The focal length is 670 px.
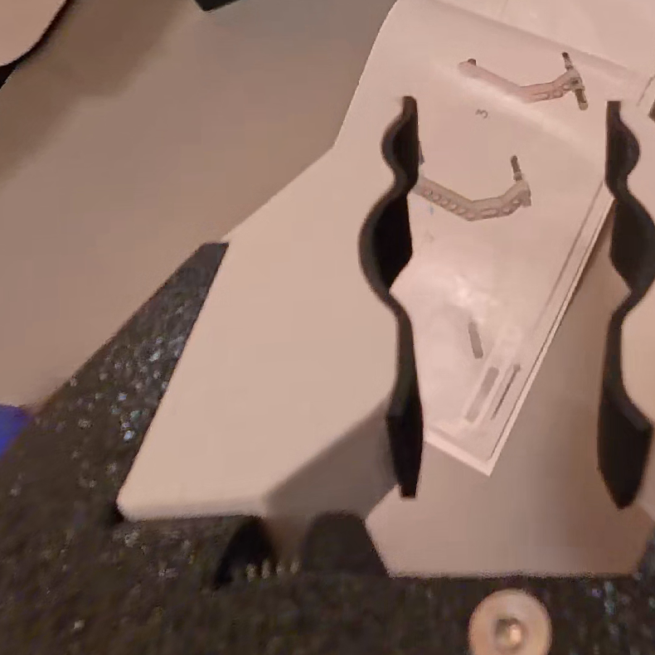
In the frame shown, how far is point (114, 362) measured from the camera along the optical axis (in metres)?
0.089

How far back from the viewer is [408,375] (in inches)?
3.16

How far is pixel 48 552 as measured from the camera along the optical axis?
74 millimetres

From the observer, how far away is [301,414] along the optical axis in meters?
0.078

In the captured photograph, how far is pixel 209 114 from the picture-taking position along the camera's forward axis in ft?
1.130

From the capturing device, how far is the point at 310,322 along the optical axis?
3.44 inches

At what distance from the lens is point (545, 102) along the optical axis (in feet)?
0.854

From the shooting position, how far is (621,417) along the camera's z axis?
0.070 meters
